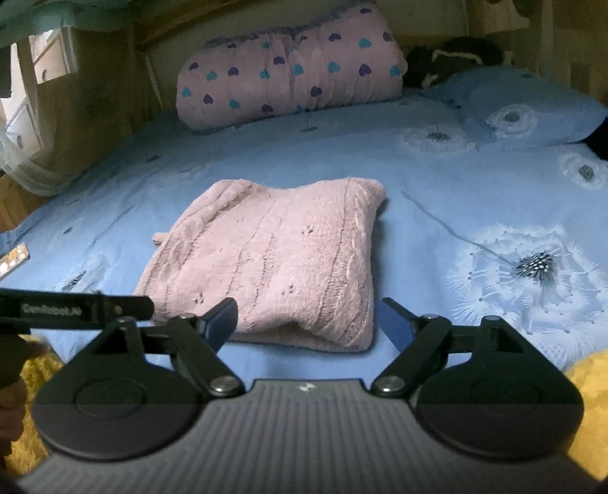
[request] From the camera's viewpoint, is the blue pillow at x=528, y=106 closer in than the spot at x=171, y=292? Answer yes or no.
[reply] no
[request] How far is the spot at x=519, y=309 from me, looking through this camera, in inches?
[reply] ~6.1 in
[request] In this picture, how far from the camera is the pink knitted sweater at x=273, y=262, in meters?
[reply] ~0.204 m
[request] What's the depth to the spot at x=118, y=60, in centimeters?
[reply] ~108.7 cm
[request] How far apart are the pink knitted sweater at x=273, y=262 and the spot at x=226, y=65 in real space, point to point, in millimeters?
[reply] ~963 mm
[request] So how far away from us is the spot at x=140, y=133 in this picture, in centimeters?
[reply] ~135.1 cm
